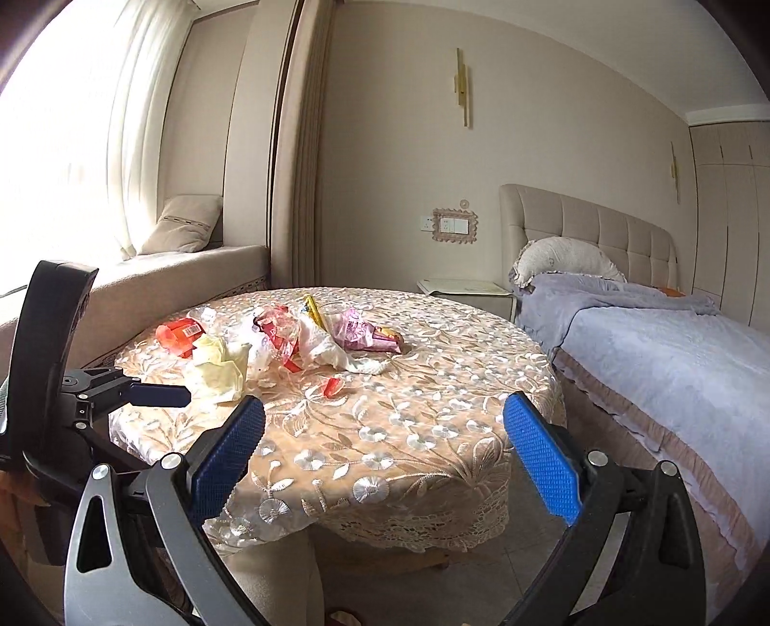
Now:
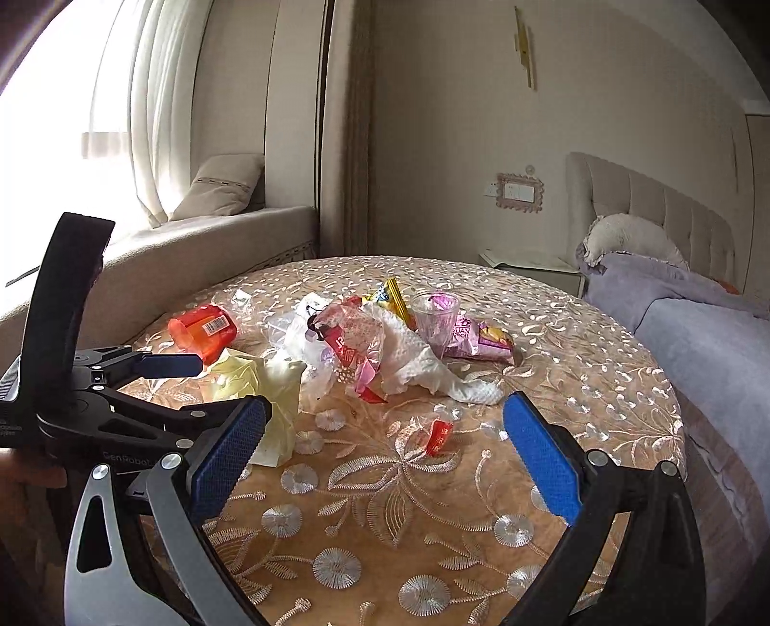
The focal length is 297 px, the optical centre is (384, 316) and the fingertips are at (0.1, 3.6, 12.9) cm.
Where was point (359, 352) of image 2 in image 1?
[285, 339]
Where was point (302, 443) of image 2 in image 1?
[248, 393]
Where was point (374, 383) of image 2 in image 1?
[294, 357]
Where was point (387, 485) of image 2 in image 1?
[296, 411]
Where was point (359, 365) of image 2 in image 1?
[285, 347]
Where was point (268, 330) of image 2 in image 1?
[228, 336]
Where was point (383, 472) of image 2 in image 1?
[295, 405]
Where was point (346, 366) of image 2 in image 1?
[277, 348]
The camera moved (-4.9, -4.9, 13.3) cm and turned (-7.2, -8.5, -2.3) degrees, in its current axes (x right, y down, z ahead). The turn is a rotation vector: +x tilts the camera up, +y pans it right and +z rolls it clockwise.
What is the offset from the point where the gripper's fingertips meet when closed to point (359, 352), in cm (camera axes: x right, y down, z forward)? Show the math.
Same point in image 1: (285, 339)
Lens distortion: small
Without the rotation = (285, 339) rotated by (7.2, 8.5, 2.3) degrees = (332, 298)
Parallax in y = 298 - 352 = -54 px
Pixels from centre = 298 - 316 = -18 px
Depth = (focal length · move down - pixels from centre · move ahead) / parallax = (297 · (-4.9) - (-18) · 13.3) / (-54) = (-1455.3 - (-239.4)) / (-54) = -1215.9 / (-54) = 22.5 cm
Right of the camera = (x - centre x) · depth / focal length = (359 - 384) · 22.5 / 297 = -1.9 cm
Down from the camera = (y - centre y) · depth / focal length = (352 - 316) · 22.5 / 297 = 2.7 cm
From the fingertips = (right, down, depth) - fingertips = (-1.9, 2.7, 22.5) - (0.1, 3.6, 12.9) = (-2.0, -0.9, 9.6) cm
Between the fingers? no
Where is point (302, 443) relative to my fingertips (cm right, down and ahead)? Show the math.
Same point in image 1: (248, 393)
Lens distortion: significant, but it mostly cancels in the depth
Without the rotation = (248, 393) rotated by (7.2, 8.5, 2.3) degrees = (299, 347)
Parallax in y = 347 - 443 = -96 px
Pixels from centre = 347 - 316 = 31 px
Depth = (focal length · move down - pixels from centre · move ahead) / parallax = (297 · (-4.9) - 31 · 13.3) / (-96) = (-1455.3 - 412.3) / (-96) = -1867.6 / (-96) = 19.5 cm
Right of the camera ≈ -6.0 cm
Down from the camera ≈ 9.1 cm
From the fingertips = (right, down, depth) - fingertips = (-6.0, 9.1, 19.5) - (0.1, 3.6, 12.9) = (-6.1, 5.5, 6.6) cm
Between the fingers? no
